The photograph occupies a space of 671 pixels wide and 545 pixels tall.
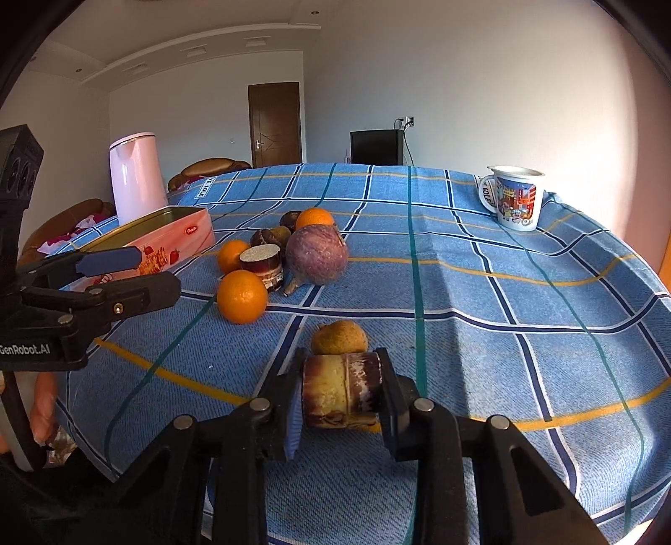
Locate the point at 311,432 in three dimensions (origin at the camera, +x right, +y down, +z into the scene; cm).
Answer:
(-1.2, 6.4, 10.1)

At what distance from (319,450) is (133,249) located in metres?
0.191

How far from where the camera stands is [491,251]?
0.847 feet

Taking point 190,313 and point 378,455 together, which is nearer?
point 378,455

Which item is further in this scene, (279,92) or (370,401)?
(279,92)

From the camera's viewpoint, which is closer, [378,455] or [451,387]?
[378,455]

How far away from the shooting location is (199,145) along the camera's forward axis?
3327mm

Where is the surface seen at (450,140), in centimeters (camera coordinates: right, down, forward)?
(66.2, -88.0, 123.6)

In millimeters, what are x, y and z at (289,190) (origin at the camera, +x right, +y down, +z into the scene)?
(-96, -194, 476)

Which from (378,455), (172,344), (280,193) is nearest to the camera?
(378,455)

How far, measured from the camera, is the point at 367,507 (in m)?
0.069

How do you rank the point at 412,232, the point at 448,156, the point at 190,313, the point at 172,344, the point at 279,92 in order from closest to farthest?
1. the point at 172,344
2. the point at 190,313
3. the point at 412,232
4. the point at 448,156
5. the point at 279,92

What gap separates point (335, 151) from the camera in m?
2.884

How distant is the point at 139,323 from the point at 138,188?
435mm

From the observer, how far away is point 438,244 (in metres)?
0.265

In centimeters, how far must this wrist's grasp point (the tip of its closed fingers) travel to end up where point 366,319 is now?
4.3

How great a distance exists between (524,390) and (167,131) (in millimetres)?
4854

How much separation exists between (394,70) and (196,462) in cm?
227.2

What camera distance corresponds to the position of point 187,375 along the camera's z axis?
0.417 feet

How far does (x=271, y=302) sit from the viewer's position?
189mm

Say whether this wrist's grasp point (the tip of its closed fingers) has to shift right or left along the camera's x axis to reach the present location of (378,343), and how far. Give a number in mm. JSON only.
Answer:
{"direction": "right", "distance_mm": 23}

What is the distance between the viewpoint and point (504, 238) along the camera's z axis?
30.1 centimetres

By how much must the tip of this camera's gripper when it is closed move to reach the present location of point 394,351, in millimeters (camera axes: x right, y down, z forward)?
(30, -1, 12)

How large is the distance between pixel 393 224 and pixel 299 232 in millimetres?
182

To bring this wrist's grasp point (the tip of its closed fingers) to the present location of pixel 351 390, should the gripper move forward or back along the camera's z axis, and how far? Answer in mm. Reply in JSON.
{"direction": "back", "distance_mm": 36}

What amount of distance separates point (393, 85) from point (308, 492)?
223.6cm

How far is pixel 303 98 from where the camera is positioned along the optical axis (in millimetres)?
3611
